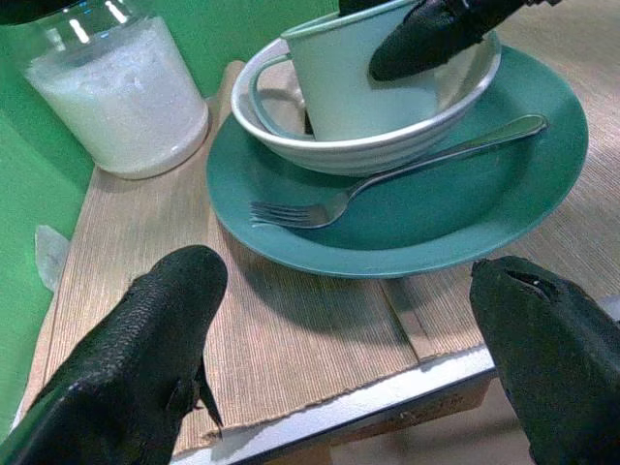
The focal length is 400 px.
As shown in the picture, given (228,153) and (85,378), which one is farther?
(228,153)

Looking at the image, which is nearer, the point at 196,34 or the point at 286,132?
the point at 286,132

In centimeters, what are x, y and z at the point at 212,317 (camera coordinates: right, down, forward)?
(-2.5, 2.1, 9.6)

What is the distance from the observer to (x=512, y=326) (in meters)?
0.082

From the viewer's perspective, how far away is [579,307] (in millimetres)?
71

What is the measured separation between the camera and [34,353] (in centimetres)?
24.2

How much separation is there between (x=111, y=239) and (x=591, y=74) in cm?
37.6

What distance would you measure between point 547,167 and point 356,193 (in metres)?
0.106

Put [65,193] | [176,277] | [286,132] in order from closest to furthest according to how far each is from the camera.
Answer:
[176,277], [286,132], [65,193]

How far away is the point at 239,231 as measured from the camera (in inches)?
8.83

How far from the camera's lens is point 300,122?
26.4cm

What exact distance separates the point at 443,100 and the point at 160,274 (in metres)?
0.205

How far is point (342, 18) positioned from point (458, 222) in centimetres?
12.3

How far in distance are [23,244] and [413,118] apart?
258 mm

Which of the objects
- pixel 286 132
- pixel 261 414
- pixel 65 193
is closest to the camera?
pixel 261 414

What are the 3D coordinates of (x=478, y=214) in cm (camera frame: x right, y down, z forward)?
(9.1, -0.9, 21.8)

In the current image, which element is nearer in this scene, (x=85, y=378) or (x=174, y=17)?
(x=85, y=378)

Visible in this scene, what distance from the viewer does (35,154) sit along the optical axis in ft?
0.946

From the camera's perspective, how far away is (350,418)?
186mm

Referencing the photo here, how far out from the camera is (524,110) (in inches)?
9.68

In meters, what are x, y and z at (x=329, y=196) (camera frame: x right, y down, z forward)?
(0.011, -0.023, 0.255)

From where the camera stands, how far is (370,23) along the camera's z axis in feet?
0.616

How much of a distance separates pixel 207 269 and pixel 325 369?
127 mm
